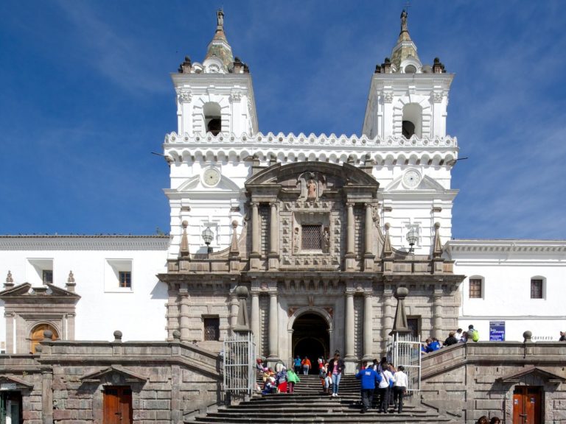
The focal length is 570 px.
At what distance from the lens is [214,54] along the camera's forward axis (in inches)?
1493

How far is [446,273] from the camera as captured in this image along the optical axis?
32371 millimetres

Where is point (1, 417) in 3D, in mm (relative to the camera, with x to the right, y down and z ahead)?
(-14084, 10304, 29260)

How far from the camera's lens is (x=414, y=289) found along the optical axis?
32444mm

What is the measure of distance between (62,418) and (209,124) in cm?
2102

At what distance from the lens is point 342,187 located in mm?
33201

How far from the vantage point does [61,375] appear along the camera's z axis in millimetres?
25868

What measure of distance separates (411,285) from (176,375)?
1415cm

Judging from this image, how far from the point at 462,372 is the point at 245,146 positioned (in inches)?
710

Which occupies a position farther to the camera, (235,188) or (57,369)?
(235,188)

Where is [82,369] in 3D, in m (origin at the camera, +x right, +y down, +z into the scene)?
(-8.91, 7.02, 25.85)

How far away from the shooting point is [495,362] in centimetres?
2522

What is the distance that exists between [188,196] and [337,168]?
9.12m

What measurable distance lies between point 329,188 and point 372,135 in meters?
7.13

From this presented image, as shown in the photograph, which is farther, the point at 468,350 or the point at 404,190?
the point at 404,190

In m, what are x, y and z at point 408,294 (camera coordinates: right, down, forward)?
(7.15, 4.71, 32.33)

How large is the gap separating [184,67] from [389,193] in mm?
15244

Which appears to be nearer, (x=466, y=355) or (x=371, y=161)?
(x=466, y=355)

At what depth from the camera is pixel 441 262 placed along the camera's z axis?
32.3 metres

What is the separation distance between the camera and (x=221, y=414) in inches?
961

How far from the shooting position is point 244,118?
36.9 meters
